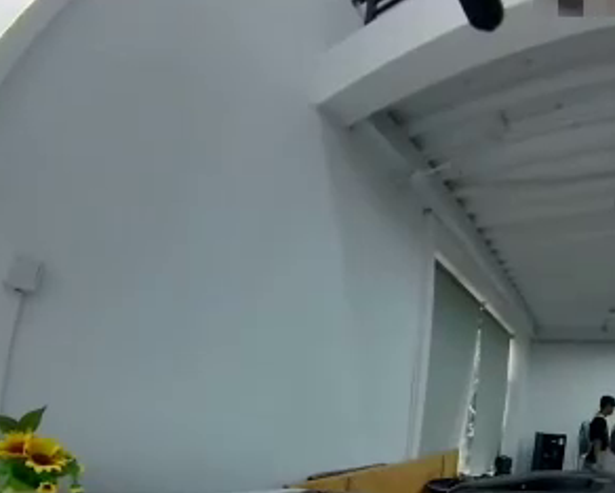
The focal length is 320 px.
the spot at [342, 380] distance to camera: 121.9 cm
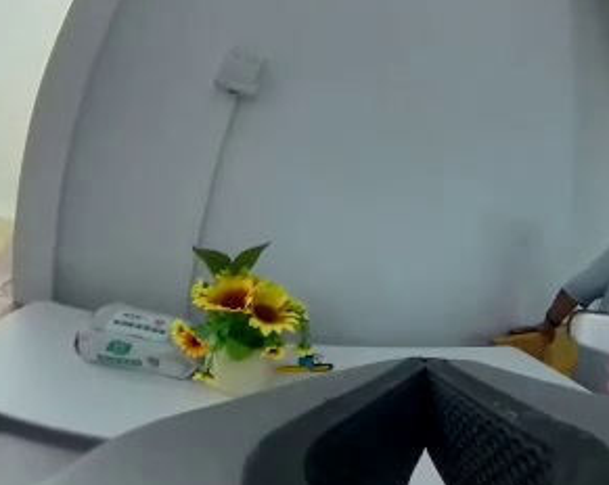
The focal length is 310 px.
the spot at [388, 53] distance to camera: 62.0 cm
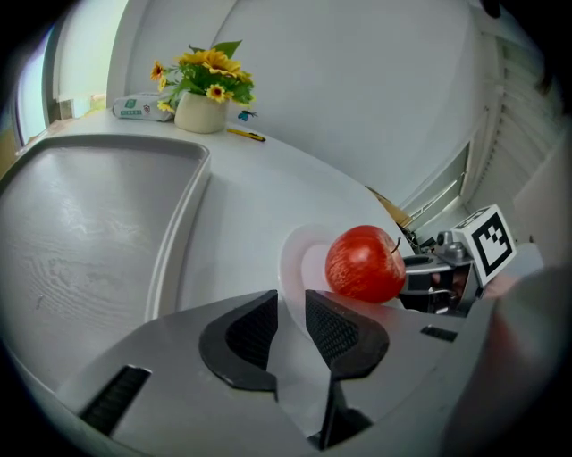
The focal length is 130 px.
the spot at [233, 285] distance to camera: 9.9 cm
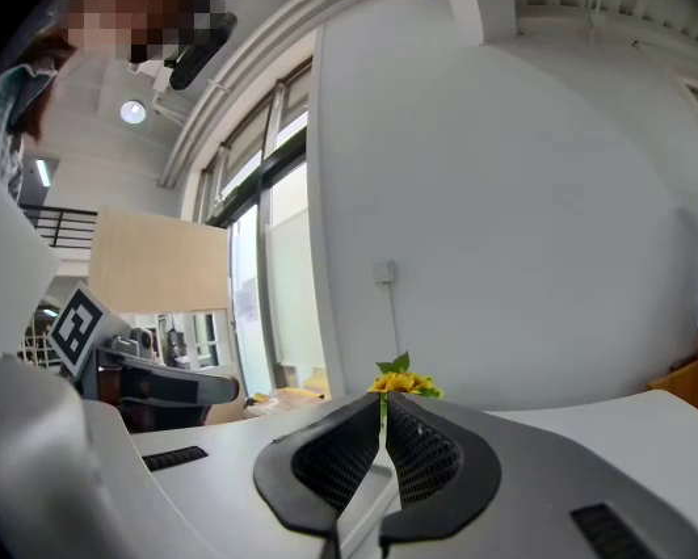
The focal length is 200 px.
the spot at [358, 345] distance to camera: 79.0 cm
